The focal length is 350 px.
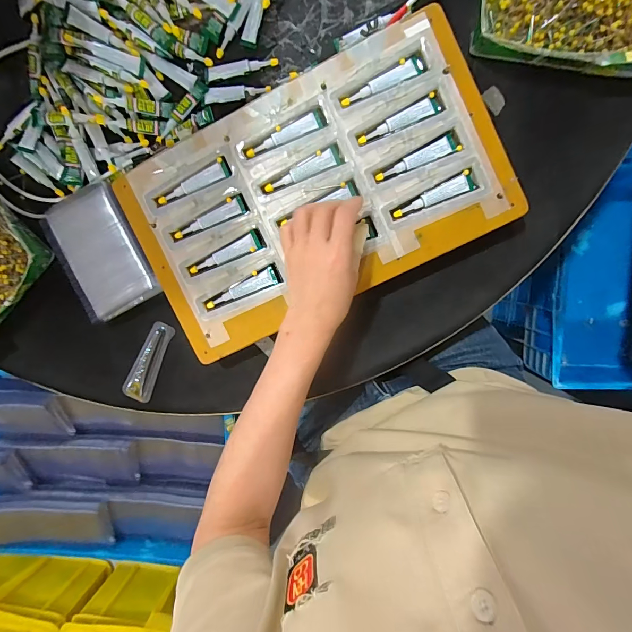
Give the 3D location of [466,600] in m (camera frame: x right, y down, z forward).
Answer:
(0.068, 0.129, 0.160)

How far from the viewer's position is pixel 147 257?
399 millimetres

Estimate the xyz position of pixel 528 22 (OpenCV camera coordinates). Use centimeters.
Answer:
(22.2, -30.8, 37.0)

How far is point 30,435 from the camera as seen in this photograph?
0.662 meters

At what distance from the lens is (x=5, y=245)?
431mm

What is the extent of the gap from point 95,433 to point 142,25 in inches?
26.16

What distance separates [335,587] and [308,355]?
185 millimetres

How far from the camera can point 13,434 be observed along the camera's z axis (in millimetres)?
655

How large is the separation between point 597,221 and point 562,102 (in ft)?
1.303

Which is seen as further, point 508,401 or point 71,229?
point 71,229

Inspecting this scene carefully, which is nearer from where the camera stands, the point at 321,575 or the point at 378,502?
the point at 321,575

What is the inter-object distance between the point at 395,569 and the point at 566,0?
527 mm

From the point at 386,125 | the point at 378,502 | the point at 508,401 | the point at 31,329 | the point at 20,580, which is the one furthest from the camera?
the point at 20,580

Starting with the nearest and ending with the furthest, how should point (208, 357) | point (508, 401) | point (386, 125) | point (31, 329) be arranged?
point (508, 401) → point (386, 125) → point (208, 357) → point (31, 329)

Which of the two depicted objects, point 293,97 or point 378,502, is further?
point 293,97

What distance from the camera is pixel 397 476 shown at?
23.8cm

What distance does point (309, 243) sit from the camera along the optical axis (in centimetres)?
32.3

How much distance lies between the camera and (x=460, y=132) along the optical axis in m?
0.358

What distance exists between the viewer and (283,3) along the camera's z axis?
40.1 cm

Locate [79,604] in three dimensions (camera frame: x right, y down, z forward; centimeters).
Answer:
(-41.5, 50.5, 62.0)

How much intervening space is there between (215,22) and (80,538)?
3.099 feet

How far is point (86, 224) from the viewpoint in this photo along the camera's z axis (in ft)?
1.377

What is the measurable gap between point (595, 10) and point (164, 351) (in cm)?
59.4
